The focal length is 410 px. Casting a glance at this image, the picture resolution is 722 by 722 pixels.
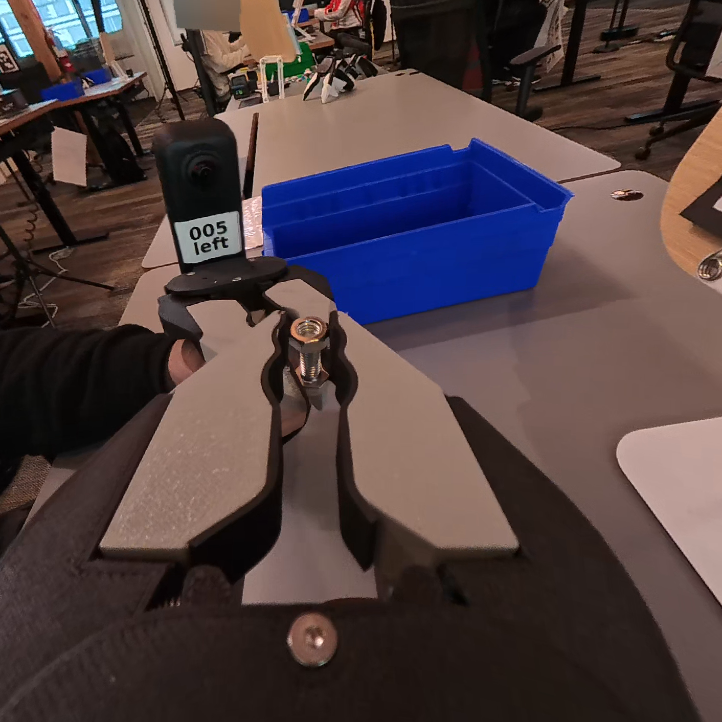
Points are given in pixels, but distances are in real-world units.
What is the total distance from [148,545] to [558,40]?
16.375 ft

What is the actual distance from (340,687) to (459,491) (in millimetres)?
38

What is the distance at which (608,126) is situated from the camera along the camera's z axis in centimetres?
302.3

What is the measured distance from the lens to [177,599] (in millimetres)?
59

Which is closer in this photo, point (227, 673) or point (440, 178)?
point (227, 673)

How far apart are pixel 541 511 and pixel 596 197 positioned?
650 millimetres

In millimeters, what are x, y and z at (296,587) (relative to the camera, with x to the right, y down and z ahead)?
(-43, 143, 259)

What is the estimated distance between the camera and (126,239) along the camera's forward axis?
8.677ft

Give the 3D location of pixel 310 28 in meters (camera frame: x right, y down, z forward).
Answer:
(-0.504, -3.072, 3.736)

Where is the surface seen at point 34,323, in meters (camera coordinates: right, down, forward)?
(-1.681, -0.189, 1.905)

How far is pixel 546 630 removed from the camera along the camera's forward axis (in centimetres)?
5.8

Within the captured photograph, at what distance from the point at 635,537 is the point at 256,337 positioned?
272 mm

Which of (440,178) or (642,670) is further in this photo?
(440,178)

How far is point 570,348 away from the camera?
0.393 metres

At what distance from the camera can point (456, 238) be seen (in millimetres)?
391

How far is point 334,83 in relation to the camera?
136.8cm

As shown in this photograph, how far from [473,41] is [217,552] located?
2013mm

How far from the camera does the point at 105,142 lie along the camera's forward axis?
3408mm

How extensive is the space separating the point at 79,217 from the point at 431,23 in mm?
3019

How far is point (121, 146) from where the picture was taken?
3527 mm
